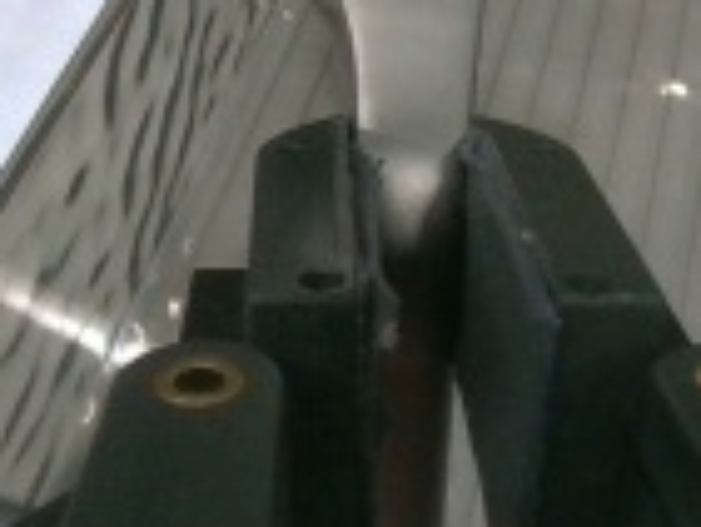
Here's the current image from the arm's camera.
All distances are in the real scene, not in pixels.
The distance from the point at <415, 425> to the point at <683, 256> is 0.162 meters.
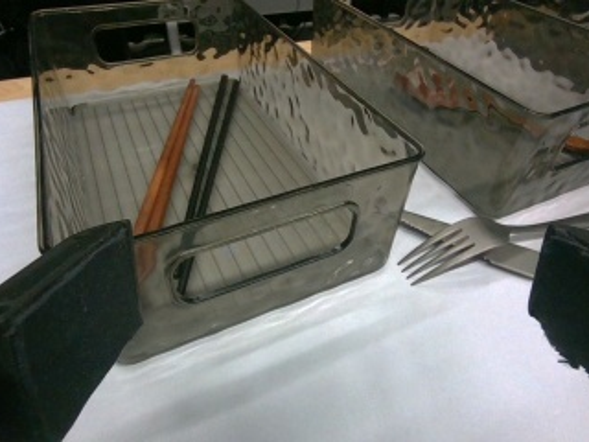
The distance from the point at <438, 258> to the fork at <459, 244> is 0.014 meters.
